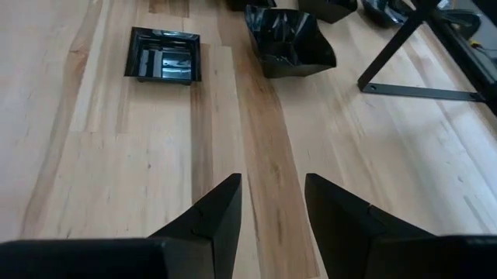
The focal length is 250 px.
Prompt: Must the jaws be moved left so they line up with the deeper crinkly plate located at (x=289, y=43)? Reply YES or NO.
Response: NO.

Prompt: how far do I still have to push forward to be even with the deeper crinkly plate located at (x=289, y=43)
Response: 8.6 in.

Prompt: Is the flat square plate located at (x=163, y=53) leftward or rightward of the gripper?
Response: Left.

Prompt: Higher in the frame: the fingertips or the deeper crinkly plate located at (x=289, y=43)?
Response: The deeper crinkly plate located at (x=289, y=43).

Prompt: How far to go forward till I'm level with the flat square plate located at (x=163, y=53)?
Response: 5.9 in.

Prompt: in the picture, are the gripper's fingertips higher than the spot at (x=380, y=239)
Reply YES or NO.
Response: YES.

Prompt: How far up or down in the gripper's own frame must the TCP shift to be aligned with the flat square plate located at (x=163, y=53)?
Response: Up by 1.9 in.

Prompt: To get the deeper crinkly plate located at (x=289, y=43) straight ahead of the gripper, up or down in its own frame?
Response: Up.

